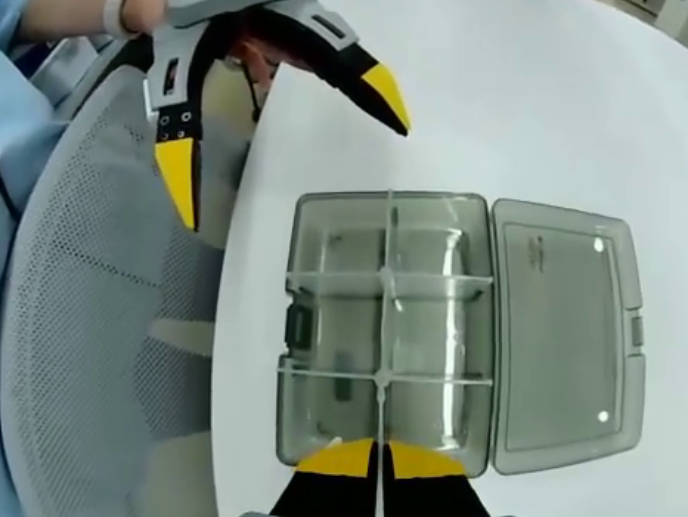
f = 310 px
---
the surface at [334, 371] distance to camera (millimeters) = 198
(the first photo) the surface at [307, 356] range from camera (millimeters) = 196
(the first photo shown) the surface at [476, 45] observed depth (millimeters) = 284
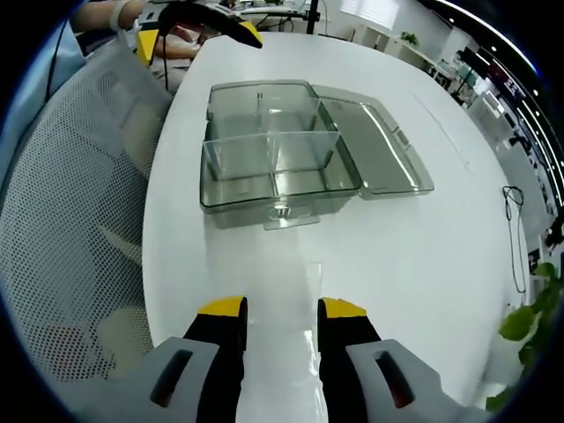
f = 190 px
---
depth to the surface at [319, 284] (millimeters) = 144
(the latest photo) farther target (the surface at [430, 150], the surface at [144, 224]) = surface at [430, 150]
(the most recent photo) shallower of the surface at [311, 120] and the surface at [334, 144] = surface at [334, 144]
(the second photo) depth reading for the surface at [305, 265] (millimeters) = 149
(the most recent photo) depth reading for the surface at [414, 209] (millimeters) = 184
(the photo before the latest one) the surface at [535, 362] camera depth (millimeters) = 148
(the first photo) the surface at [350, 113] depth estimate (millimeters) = 271
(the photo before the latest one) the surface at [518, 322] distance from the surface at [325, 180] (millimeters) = 177
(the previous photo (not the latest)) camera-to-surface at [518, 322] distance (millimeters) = 157
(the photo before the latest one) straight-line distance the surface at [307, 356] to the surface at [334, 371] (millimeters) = 21
